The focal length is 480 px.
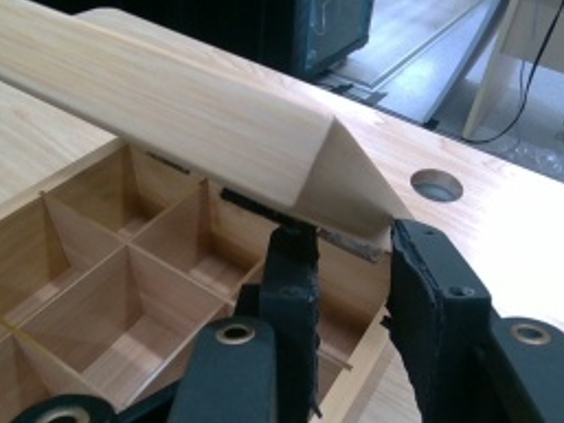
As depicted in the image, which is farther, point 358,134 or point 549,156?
point 549,156

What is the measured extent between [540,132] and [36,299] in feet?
6.205

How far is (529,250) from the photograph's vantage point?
37.9 cm

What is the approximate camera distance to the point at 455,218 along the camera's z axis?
404 mm

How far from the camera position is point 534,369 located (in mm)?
59

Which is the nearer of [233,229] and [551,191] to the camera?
[233,229]

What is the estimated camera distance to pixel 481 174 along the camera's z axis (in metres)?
0.455

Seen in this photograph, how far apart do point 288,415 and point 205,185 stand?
0.792 ft

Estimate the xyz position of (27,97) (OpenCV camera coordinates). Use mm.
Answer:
(-263, -118, 517)

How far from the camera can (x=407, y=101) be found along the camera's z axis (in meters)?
1.879

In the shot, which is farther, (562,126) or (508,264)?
(562,126)

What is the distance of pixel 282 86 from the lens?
1.846ft

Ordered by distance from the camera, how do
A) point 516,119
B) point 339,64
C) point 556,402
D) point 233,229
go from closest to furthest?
point 556,402 < point 233,229 < point 516,119 < point 339,64

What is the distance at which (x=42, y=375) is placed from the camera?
0.244m

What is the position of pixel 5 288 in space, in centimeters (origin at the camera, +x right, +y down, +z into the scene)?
(-16.7, 4.7, 29.9)

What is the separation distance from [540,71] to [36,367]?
2458mm

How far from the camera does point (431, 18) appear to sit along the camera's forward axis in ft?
8.393

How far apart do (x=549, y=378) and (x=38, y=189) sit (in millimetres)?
302

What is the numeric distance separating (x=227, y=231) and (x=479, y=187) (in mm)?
252

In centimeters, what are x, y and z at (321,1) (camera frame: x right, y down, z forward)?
(14.7, -76.2, 174.5)

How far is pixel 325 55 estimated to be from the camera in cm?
195.3

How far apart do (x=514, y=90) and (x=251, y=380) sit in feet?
7.308

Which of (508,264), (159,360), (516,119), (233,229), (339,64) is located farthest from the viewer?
(339,64)
